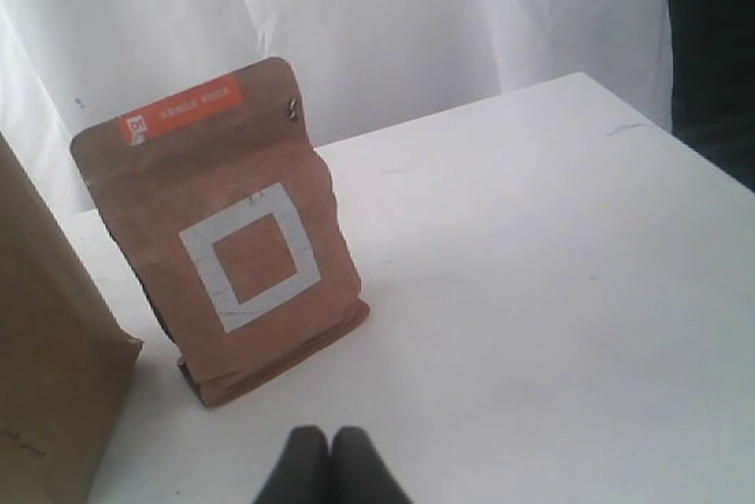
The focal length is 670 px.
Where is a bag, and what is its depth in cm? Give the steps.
Location: (209, 184)
Edges: (176, 96), (283, 372)
Span in the image = sqrt((283 - 176)^2 + (372 - 96)^2) = 296 px
Real span ≈ 18.0 cm
Distance = focal length * real span / span in the image = 670 * 18.0 / 296 = 40.7 cm
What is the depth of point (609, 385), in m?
0.353
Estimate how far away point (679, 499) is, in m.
0.290
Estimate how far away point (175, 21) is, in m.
0.764
